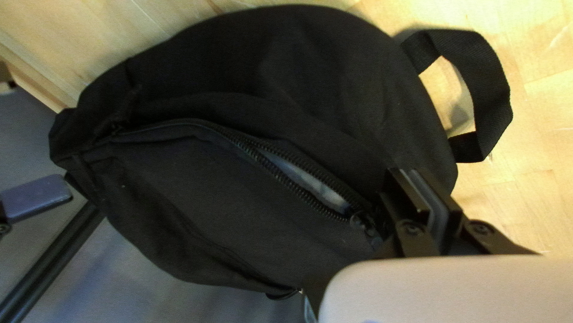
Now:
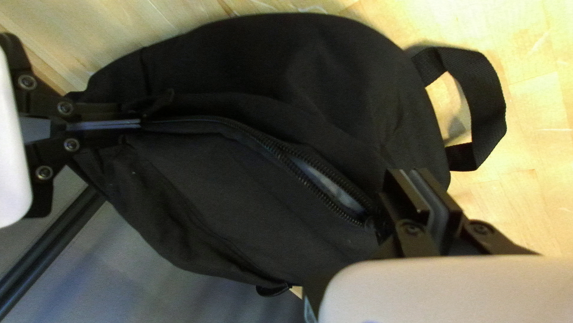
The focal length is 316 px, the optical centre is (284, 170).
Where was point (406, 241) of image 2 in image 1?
on the gripper
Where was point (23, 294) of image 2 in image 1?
[32, 306]
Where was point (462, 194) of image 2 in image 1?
[474, 196]
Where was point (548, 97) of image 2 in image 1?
[568, 95]
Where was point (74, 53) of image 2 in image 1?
[70, 65]
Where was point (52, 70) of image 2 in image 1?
[50, 82]
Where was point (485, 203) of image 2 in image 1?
[499, 204]
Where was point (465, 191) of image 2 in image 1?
[478, 193]
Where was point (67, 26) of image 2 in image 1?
[61, 38]
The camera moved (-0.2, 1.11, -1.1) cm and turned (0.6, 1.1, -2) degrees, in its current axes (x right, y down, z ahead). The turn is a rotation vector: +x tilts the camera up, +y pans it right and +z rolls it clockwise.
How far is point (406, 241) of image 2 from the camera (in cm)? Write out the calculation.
In image 1: it moves with the camera, so can't triangulate
Depth ≈ 10.9 cm
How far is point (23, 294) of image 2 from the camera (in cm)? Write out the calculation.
In image 1: (32, 306)
Lens distortion: small
With the camera's turn undone = (32, 306) rotated by (-0.6, -1.1, 2) degrees = (16, 303)
Disparity in y = 303 - 294 = 9 px, too small to triangulate
Depth ≈ 53.2 cm
